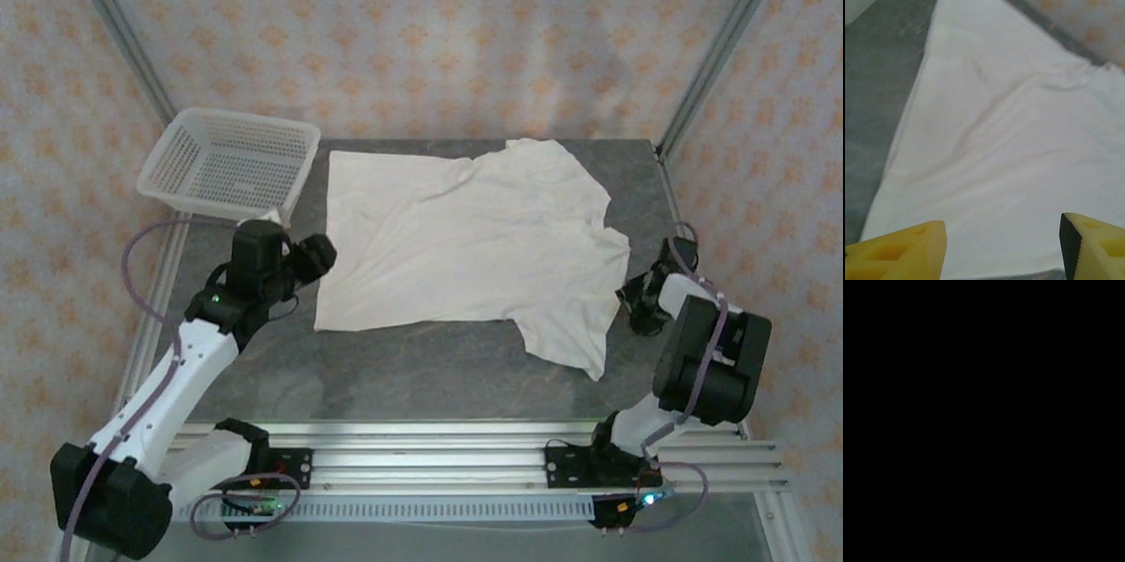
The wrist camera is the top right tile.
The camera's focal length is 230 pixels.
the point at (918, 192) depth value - 27.0 centimetres
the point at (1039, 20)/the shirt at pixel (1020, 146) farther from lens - the point at (1039, 20)
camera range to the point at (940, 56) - 33.7 centimetres
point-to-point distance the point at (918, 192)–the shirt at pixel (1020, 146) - 17.1 centimetres
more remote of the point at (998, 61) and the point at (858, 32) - the point at (998, 61)
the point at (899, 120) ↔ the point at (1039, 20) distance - 38.2 centimetres
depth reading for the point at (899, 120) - 28.3 centimetres
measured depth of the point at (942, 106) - 31.6 centimetres
